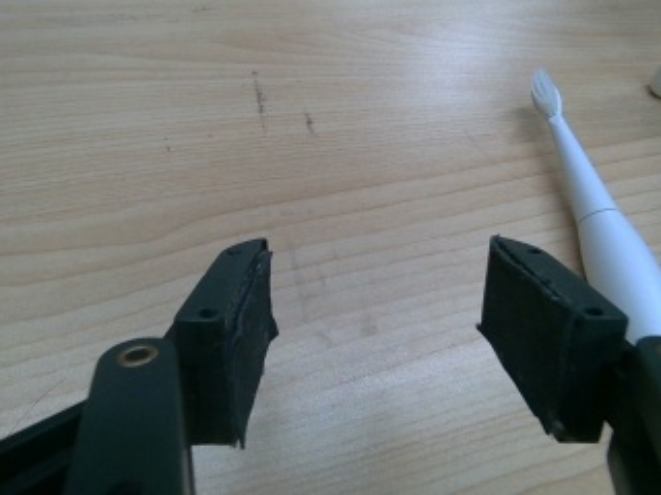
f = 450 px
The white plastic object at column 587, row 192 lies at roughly 18.4 centimeters from the camera.
